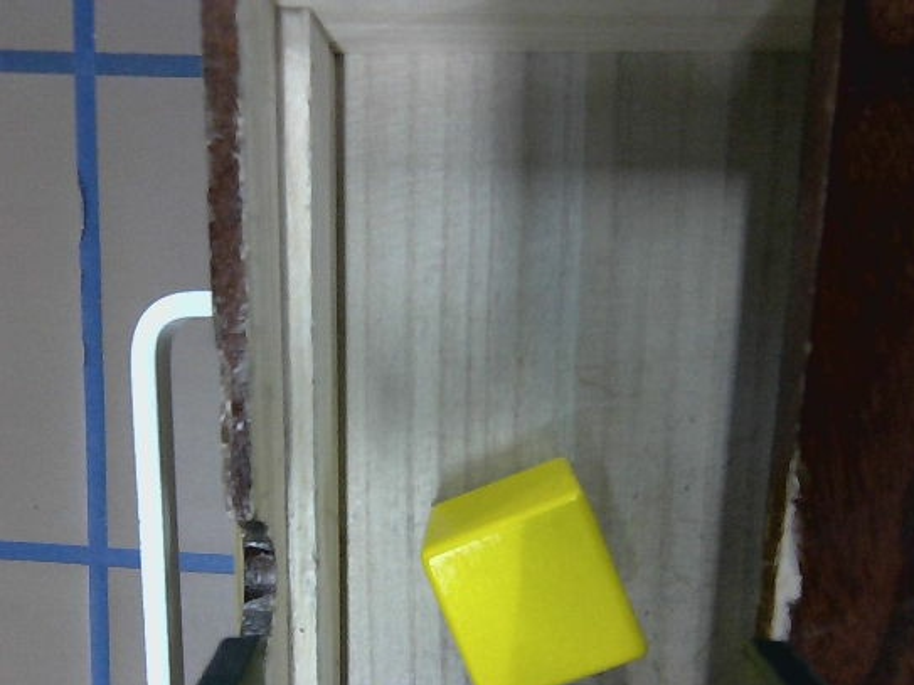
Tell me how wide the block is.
Approximately 48 mm.
